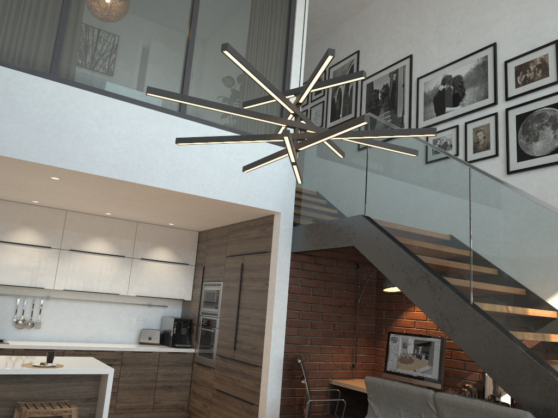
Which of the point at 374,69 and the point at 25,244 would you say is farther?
the point at 374,69

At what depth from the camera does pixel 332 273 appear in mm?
5238

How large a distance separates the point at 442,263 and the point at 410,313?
1.80m

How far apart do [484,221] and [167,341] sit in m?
4.44

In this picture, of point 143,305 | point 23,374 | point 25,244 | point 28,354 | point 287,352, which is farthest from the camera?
point 143,305

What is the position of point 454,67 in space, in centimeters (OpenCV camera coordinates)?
(186, -150, 512)

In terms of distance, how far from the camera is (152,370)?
5850 mm

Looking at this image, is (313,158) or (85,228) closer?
(313,158)

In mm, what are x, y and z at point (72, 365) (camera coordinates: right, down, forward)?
(-1671, 1269, 3914)

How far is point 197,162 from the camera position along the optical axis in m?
4.54

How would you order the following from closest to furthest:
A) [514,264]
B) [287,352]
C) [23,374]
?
[514,264]
[23,374]
[287,352]

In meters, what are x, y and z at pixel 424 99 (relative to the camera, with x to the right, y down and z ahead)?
(1.63, -1.22, 5.40)

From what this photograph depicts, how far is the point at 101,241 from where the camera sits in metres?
5.98

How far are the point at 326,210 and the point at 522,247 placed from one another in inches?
79.5

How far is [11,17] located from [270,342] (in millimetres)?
3620

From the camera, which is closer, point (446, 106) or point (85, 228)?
point (446, 106)

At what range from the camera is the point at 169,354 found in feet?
19.6

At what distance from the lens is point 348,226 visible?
4.29m

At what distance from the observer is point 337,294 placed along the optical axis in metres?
5.24

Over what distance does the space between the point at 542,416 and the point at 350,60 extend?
5202 millimetres

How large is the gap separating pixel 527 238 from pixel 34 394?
3.74 m

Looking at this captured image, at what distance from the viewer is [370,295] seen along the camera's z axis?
5492mm

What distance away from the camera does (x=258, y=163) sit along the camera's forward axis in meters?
2.17
